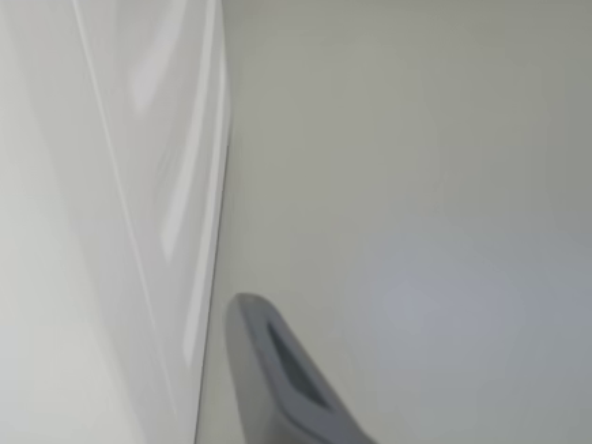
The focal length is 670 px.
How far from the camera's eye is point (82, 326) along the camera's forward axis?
0.207 meters

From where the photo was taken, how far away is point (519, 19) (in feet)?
2.489

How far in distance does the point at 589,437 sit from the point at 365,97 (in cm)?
35.3

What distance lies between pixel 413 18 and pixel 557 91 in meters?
0.172

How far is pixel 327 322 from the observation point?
0.501 meters

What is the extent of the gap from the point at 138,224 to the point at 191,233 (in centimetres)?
14.6

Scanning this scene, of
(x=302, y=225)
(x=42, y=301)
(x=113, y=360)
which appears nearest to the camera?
(x=42, y=301)

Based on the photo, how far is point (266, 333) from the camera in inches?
3.71

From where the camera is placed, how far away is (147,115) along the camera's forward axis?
272mm

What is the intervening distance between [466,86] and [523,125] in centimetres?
6.9

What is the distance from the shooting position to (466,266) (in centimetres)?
53.8

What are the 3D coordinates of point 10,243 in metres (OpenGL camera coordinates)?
(-0.079, -0.007, -0.179)

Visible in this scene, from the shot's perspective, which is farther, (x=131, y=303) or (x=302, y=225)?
(x=302, y=225)

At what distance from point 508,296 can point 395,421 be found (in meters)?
0.129

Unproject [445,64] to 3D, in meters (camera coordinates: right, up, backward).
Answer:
(0.137, 0.151, -0.715)

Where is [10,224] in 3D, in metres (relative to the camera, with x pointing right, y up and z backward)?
(-0.077, -0.001, -0.173)

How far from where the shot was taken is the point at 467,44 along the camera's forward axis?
0.735 metres

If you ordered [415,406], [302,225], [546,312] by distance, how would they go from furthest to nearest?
[302,225] > [546,312] > [415,406]

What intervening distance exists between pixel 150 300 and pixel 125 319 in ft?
0.125

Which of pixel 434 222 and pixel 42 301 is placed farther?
pixel 434 222

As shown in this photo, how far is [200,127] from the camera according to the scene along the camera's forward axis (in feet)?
1.457

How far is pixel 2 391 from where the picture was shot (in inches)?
9.37
